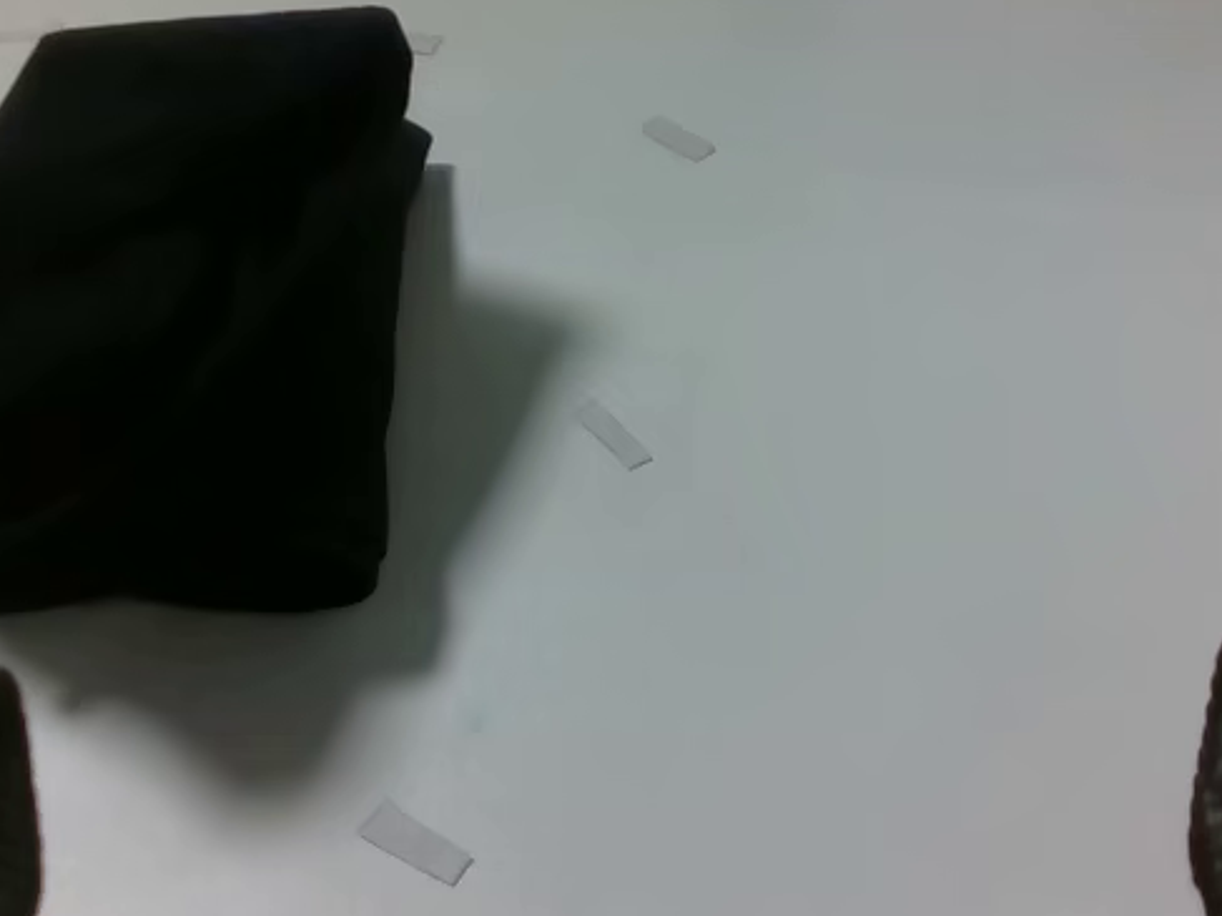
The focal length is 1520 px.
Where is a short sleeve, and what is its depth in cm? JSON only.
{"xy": [139, 297], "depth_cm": 42.6}
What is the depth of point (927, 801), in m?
0.41
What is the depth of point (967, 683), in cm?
42.9
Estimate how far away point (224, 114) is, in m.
0.45
